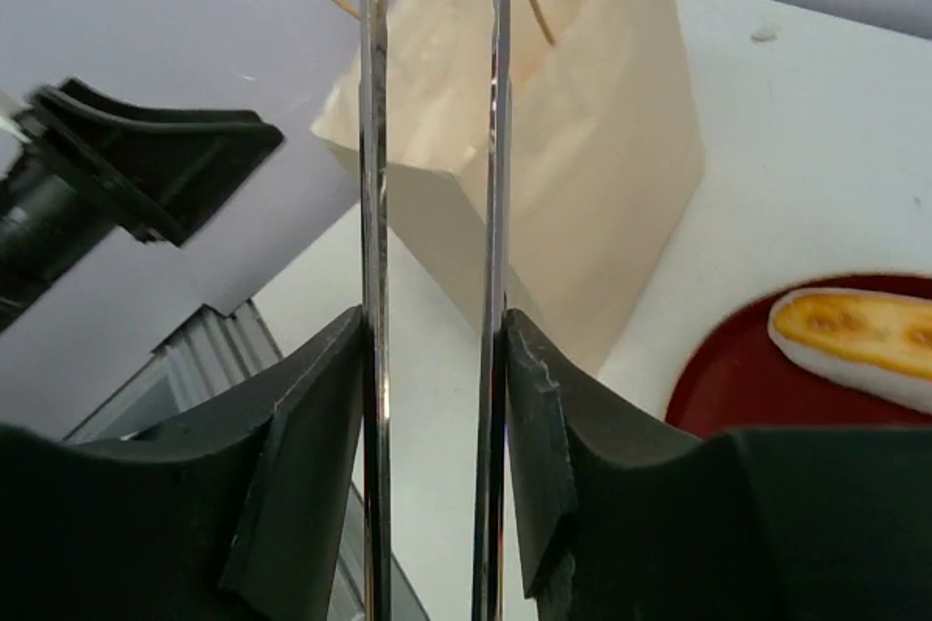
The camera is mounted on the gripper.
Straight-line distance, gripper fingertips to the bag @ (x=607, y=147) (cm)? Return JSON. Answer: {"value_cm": 28.9}
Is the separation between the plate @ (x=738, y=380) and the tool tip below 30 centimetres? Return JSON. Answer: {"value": false}
